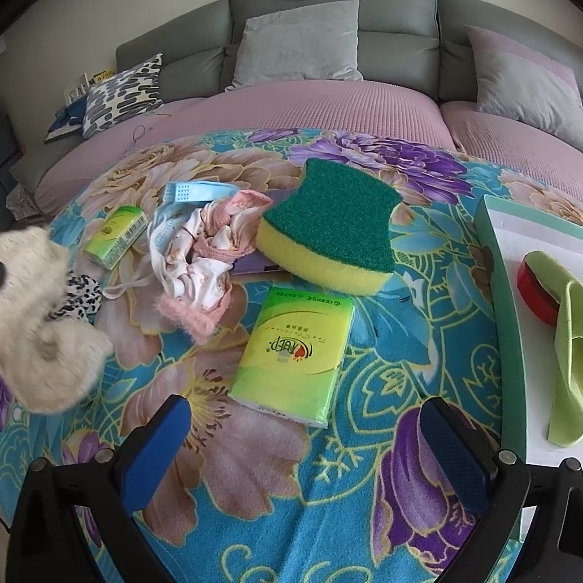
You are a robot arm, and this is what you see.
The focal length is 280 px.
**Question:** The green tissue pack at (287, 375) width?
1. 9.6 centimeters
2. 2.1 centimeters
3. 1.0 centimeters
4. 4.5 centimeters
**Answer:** 4

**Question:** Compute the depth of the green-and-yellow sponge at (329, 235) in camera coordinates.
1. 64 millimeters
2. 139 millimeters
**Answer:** 2

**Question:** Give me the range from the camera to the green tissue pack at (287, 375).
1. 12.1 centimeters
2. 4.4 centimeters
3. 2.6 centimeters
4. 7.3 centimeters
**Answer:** 1

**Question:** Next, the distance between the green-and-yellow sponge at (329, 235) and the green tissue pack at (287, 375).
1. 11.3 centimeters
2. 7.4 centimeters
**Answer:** 2

